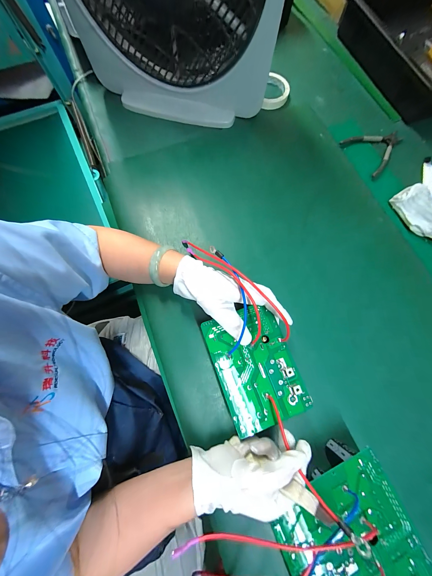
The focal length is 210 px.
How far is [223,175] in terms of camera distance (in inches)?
18.07

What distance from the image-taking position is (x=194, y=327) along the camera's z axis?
0.365 m

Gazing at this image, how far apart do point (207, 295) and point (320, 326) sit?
22.0 centimetres

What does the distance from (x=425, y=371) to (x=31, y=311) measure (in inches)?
21.55

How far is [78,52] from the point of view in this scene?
500 mm

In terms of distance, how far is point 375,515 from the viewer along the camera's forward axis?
258 millimetres

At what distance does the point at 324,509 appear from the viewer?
0.227 metres

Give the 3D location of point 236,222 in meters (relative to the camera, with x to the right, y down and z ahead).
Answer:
(0.044, -0.142, 0.453)

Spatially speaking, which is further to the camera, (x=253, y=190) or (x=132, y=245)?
(x=253, y=190)

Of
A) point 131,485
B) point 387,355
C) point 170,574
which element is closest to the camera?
point 131,485

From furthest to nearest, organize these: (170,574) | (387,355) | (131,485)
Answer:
(170,574) → (387,355) → (131,485)

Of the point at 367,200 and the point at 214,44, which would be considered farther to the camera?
the point at 367,200

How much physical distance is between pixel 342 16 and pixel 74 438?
1044 mm

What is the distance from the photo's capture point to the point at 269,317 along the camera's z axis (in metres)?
0.321

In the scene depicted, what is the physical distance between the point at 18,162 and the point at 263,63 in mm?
778

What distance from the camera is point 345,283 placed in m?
0.396

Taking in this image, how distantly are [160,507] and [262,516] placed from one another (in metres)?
0.120

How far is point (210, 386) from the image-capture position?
0.342 m

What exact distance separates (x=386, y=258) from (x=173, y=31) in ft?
1.806

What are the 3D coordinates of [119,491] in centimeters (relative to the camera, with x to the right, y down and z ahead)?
(-13.2, 27.8, 28.8)

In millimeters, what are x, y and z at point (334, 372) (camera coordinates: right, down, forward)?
(197, 140, 350)

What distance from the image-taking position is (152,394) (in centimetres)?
44.1

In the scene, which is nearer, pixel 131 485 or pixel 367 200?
pixel 131 485
